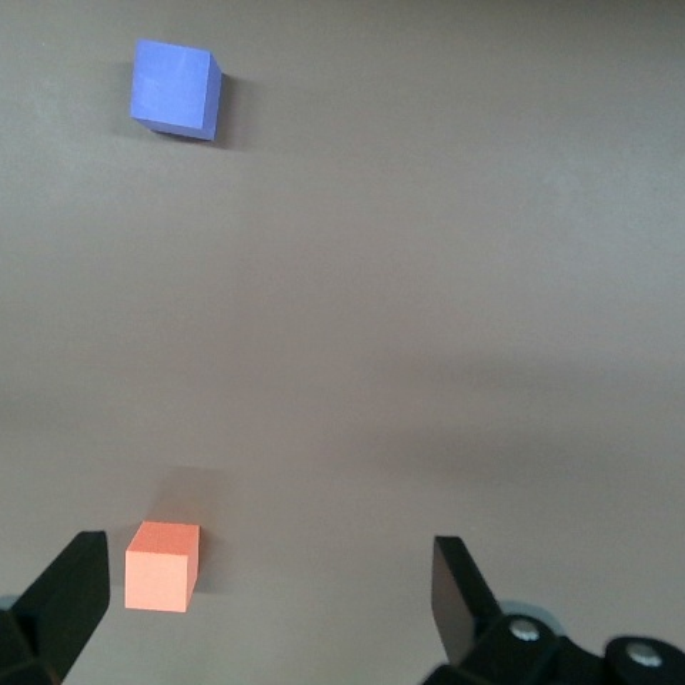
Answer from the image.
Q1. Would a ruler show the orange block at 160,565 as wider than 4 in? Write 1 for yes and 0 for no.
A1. 0

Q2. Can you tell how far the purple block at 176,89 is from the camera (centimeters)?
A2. 44.2

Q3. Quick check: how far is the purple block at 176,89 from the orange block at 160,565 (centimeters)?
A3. 43.4

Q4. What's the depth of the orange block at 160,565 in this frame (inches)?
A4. 21.1

